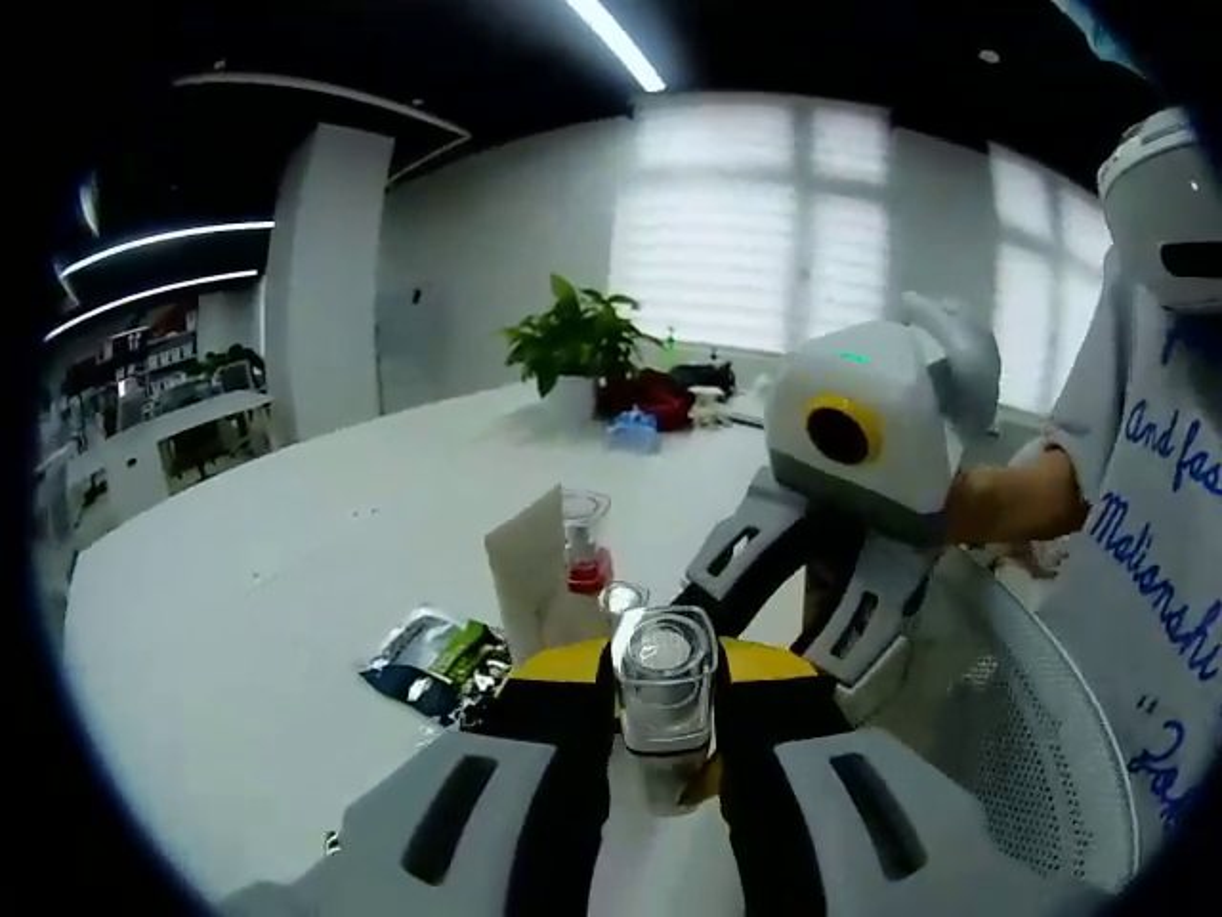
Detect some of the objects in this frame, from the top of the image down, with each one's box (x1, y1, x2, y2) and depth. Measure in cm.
- green potted plant: [504, 275, 657, 418]; 96.7 cm
- blue tissue pack: [607, 409, 661, 455]; 84.6 cm
- red bottle: [563, 489, 613, 594]; 23.0 cm

